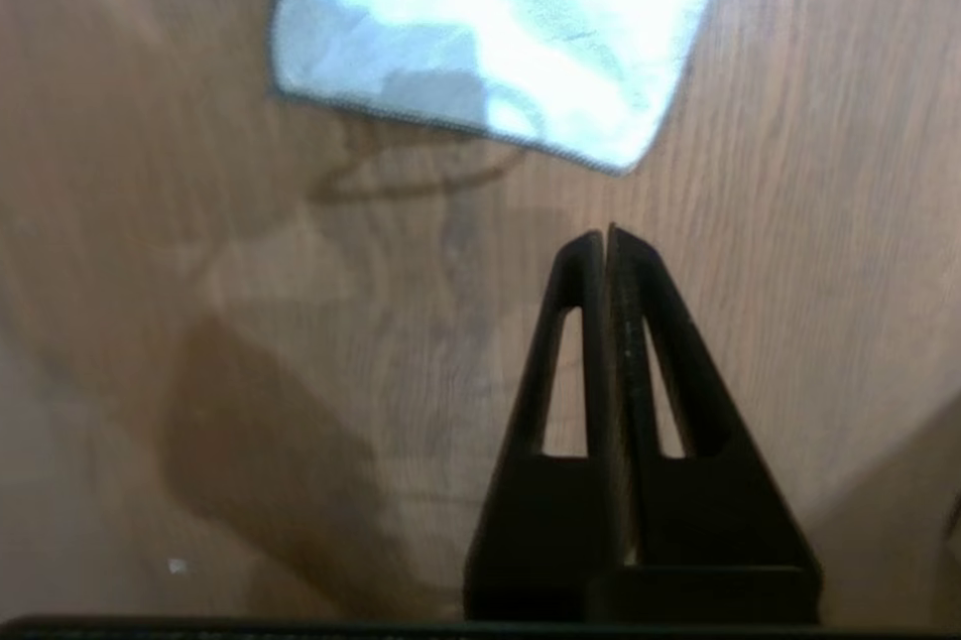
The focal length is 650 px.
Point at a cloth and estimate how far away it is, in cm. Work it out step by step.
Position in the image: (499, 26)
Edge pixels: (272, 43), (691, 43)
Span in pixels = 691 - 272 = 419 px
Real span: about 19.2 cm
Distance = focal length * real span / span in pixels = 650 * 19.2 / 419 = 29.8 cm
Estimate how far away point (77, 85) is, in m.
0.292
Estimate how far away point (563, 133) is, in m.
0.322
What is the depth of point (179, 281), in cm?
34.0
